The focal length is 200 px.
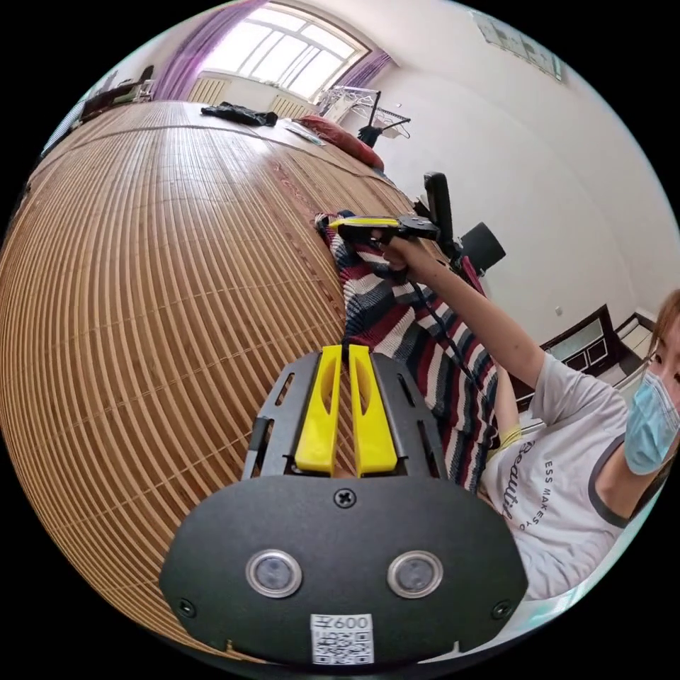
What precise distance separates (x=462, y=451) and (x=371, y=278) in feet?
1.783

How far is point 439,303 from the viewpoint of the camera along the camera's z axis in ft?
2.511

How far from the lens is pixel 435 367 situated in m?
0.527

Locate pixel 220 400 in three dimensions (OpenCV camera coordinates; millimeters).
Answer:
(-141, 64, 200)

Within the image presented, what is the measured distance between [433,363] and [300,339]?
0.399m

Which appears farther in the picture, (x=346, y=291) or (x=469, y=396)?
(x=469, y=396)

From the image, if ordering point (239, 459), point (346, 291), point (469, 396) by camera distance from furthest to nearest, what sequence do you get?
point (469, 396), point (346, 291), point (239, 459)

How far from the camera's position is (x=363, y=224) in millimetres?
458

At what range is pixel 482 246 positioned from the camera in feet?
8.106

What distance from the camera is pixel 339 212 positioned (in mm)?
561

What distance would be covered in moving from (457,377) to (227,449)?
2.143ft

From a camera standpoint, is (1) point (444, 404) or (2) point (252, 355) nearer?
(2) point (252, 355)

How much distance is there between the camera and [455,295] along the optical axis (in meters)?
0.474

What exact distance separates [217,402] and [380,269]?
1.696ft

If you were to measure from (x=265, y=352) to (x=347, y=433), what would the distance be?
6.45 inches

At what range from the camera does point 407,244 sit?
1.564ft

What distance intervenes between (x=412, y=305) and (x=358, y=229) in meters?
0.287

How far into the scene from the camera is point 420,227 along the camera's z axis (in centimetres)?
45.1

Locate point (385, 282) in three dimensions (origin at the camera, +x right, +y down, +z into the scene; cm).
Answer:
(12.1, -17.6, 53.1)

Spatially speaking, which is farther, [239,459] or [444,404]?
[444,404]

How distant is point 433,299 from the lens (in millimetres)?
741

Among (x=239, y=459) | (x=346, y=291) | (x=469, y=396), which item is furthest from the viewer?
(x=469, y=396)

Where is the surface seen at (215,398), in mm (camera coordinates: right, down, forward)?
(-146, 61, 198)
